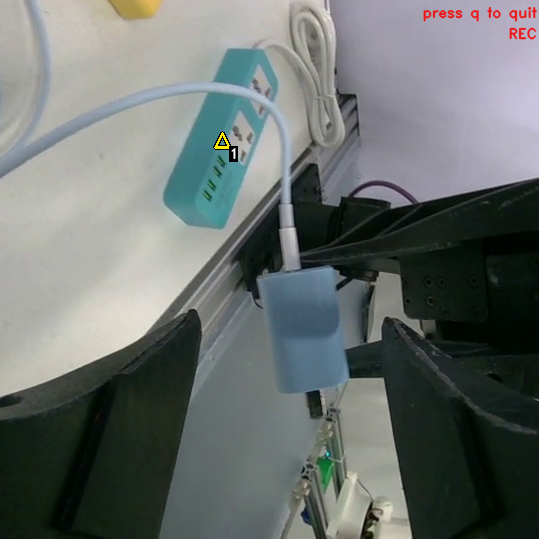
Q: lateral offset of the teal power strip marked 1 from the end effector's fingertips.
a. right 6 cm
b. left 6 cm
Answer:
b
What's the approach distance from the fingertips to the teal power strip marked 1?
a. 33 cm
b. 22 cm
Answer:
b
